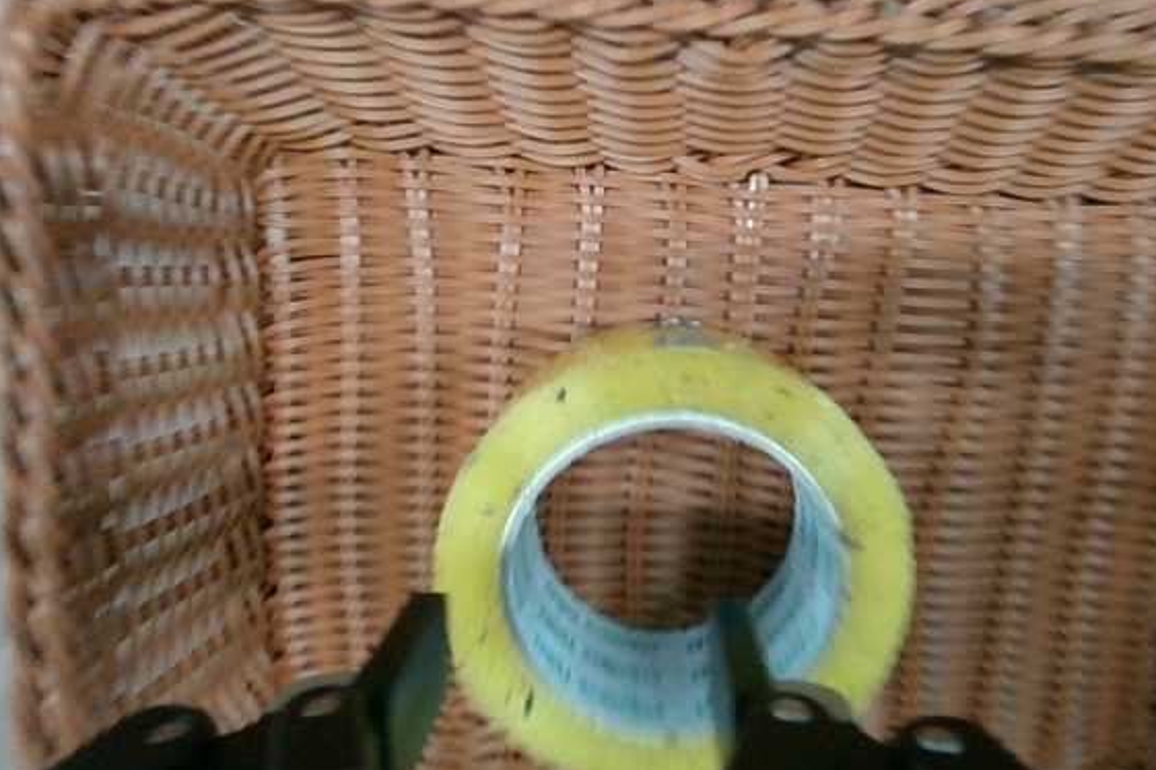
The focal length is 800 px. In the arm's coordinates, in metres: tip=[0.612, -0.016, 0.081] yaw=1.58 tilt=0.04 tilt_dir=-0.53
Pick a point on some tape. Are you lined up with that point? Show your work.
Tape: at (674, 554)
Going straight down, the gripper lands at: (597, 538)
Gap right in the picture ≈ 0.024 m
Gap up in the picture ≈ -0.005 m
Picture right, in the arm's axes = (cos(yaw), sin(yaw)) = (cos(1.58), sin(1.58)) = (-0.009, 1.000)
Picture up, in the arm's axes = (-sin(yaw), cos(yaw)) = (-1.000, -0.009)
Move = gap right * picture right + gap up * picture up = 0.024 * (-0.009, 1.000) + (-0.005) * (-1.000, -0.009) = (0.005, 0.024) m
New position = tip + move = (0.612, -0.016) + (0.005, 0.024) = (0.617, 0.008) m
Distance to move = sqrt(0.005^2 + 0.024^2) = 0.025 m
Lined up (within 0.02 m)? 0.025 >= 0.02, so no
